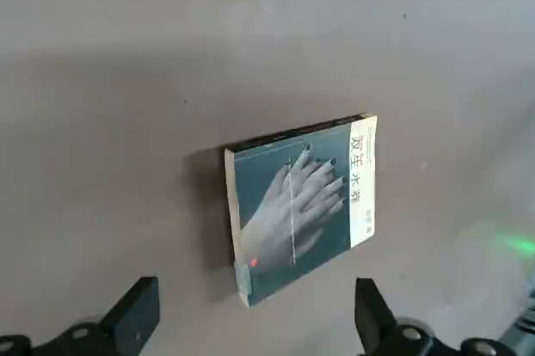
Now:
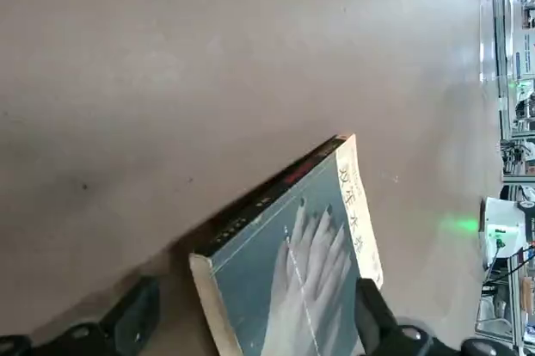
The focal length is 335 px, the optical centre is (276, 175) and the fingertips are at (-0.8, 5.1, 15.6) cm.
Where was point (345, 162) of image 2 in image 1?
[360, 134]
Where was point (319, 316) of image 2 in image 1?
[301, 224]
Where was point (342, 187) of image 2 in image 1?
[351, 151]
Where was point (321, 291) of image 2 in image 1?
[308, 209]
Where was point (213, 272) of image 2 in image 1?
[233, 161]
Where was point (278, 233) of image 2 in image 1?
[283, 159]
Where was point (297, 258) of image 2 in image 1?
[294, 180]
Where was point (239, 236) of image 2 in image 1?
[255, 149]
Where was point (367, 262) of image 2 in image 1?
[360, 214]
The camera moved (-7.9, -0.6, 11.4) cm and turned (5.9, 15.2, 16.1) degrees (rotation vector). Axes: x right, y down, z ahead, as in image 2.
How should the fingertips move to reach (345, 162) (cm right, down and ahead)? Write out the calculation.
Match in image 1: (360, 134)
Lens distortion: small
Without the rotation = (360, 134) rotated by (-5.9, -15.2, -16.1) degrees = (261, 160)
Parallax in x = 261 - 345 = -84 px
Pixels from centre = 261 - 276 = -15 px
Depth = (focal length · move right - pixels from centre · move ahead) / parallax = (335 · (-7.9) - (-15) · 11.4) / (-84) = (-2646.5 - (-171)) / (-84) = -2475.5 / (-84) = 29.5 cm
Right of the camera = (x - centre x) · depth / focal length = (345 - 276) · 29.5 / 335 = 6.1 cm
Down from the camera = (y - centre y) · depth / focal length = (162 - 175) · 29.5 / 335 = -1.1 cm
Offset = (right, down, depth) - fingertips = (6.1, -1.1, 29.5) - (-0.8, 5.1, 15.6) = (6.9, -6.2, 13.9) cm
Would closing now pinch that exact spot? no
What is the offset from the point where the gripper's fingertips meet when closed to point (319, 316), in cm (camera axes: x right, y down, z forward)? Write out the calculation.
Match in image 1: (301, 224)
Lens distortion: small
Without the rotation = (301, 224) rotated by (-5.9, -15.2, -16.1) degrees = (230, 264)
Parallax in x = 230 - 319 = -89 px
Pixels from centre = 230 - 276 = -46 px
Depth = (focal length · move right - pixels from centre · move ahead) / parallax = (335 · (-7.9) - (-46) · 11.4) / (-89) = (-2646.5 - (-524.4)) / (-89) = -2122.1 / (-89) = 23.8 cm
Right of the camera = (x - centre x) · depth / focal length = (319 - 276) · 23.8 / 335 = 3.1 cm
Down from the camera = (y - centre y) · depth / focal length = (316 - 175) · 23.8 / 335 = 10.0 cm
Offset = (right, down, depth) - fingertips = (3.1, 10.0, 23.8) - (-0.8, 5.1, 15.6) = (3.9, 4.9, 8.2) cm
Would closing now pinch that exact spot? no
